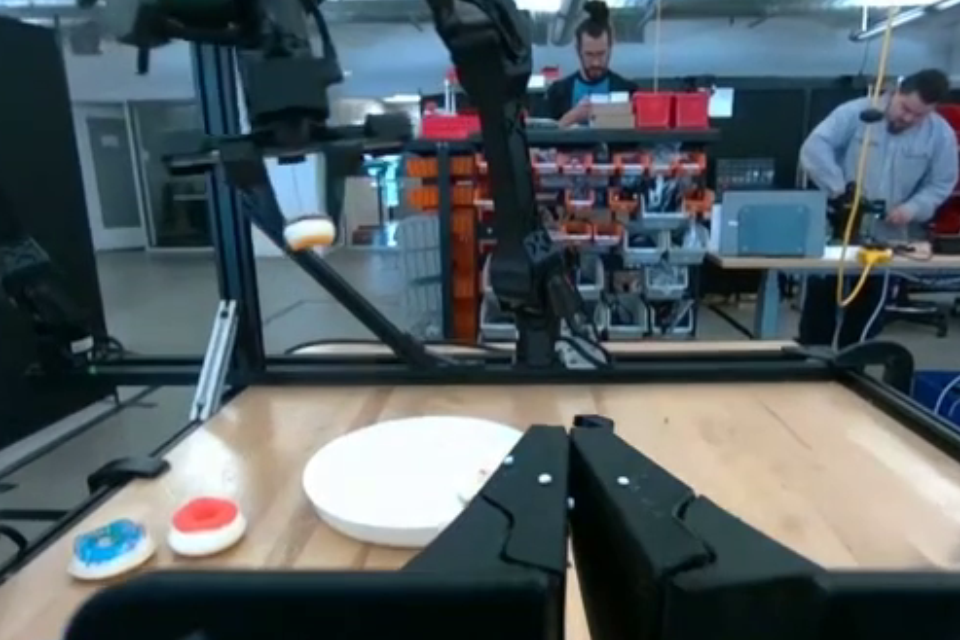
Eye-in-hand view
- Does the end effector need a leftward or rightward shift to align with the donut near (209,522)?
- Left
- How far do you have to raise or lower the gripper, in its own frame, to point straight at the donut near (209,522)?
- 8.7 in down
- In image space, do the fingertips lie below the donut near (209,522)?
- No
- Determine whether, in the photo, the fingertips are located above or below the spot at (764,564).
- Above
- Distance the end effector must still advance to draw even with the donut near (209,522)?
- Approximately 10.3 in
